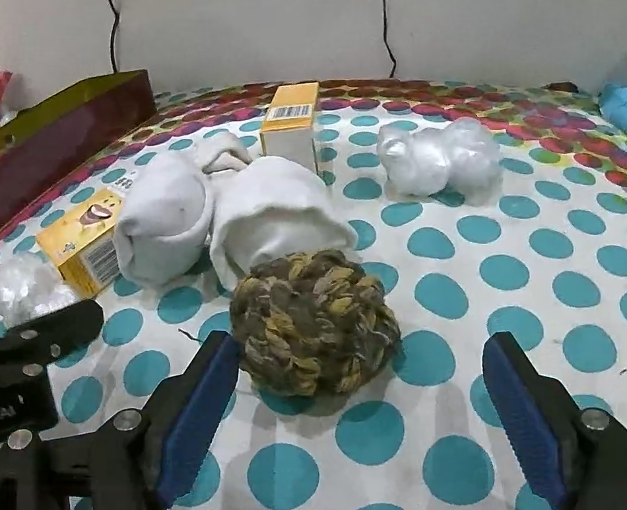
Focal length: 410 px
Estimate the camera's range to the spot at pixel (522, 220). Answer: about 8.0 inches
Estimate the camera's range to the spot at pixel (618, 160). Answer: about 9.4 inches
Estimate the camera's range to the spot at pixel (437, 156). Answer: about 8.3 inches
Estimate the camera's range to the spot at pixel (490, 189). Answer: about 9.0 inches
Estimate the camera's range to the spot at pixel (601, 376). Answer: about 4.9 inches
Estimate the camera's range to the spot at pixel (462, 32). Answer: about 14.2 inches
